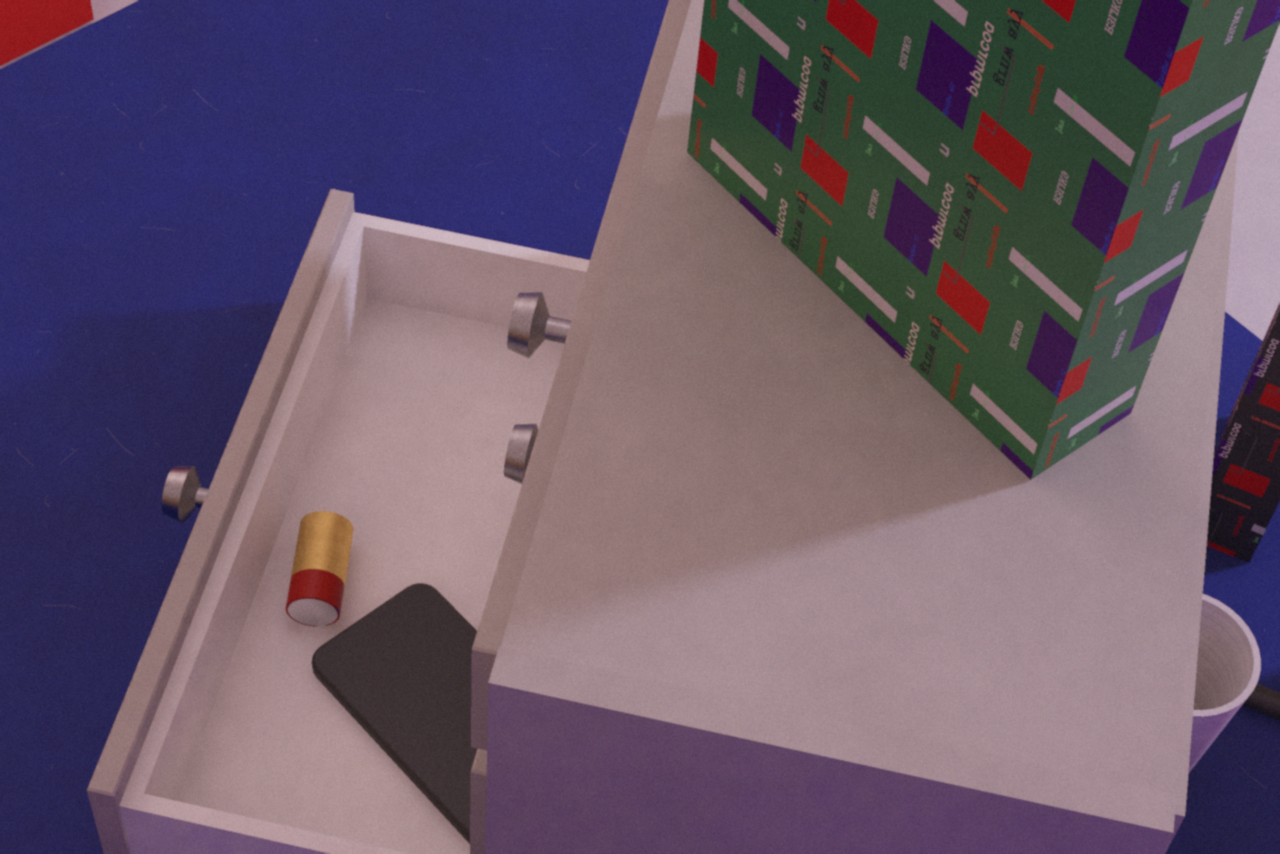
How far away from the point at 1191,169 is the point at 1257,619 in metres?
0.47

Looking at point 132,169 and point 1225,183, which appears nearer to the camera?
point 1225,183

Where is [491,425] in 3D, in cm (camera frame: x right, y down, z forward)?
(-7.6, -0.1, 119.3)

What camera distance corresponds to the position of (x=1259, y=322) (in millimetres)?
2360

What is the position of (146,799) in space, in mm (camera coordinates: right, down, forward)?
(-210, 158, 991)

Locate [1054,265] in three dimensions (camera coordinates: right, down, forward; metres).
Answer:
(0.140, -0.054, 0.784)

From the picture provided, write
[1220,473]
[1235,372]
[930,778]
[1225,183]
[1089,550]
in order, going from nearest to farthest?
1. [930,778]
2. [1089,550]
3. [1225,183]
4. [1220,473]
5. [1235,372]

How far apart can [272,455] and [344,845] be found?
0.21 m

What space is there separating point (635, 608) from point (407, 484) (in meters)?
0.37

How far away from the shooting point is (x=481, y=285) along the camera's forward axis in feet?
3.97

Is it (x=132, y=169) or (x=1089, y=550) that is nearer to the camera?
(x=1089, y=550)

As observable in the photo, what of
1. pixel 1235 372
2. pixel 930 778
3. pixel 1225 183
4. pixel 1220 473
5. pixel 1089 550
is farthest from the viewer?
pixel 1235 372

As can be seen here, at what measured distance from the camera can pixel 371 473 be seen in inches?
46.06

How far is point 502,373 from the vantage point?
1213mm

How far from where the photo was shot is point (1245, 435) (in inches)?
44.26

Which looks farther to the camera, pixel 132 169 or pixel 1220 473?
pixel 132 169

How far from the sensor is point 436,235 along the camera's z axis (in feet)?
3.91

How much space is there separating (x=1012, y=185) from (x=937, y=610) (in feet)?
0.50

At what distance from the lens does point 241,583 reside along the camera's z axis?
1089mm

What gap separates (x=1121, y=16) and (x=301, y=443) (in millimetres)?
568

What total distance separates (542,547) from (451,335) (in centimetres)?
41.3

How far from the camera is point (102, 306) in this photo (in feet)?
4.09

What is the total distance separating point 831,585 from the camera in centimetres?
82.7
